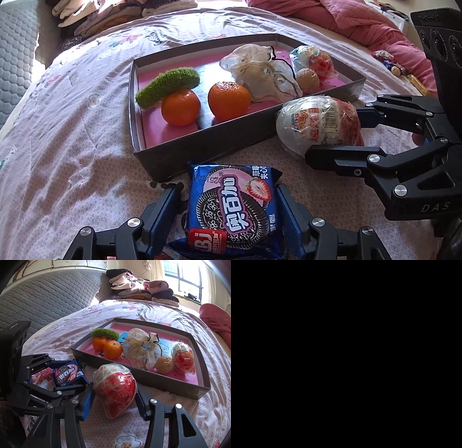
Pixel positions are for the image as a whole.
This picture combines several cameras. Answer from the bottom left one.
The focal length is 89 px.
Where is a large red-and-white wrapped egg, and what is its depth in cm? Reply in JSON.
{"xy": [115, 387], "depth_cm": 8.8}
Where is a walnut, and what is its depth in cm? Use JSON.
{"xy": [164, 365], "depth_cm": 13.4}
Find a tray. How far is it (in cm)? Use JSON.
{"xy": [159, 384], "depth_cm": 12.4}
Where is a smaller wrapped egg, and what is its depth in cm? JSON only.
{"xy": [183, 358], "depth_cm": 11.8}
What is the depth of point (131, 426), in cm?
9.4
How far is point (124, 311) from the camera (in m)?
0.47
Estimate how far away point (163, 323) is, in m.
0.34
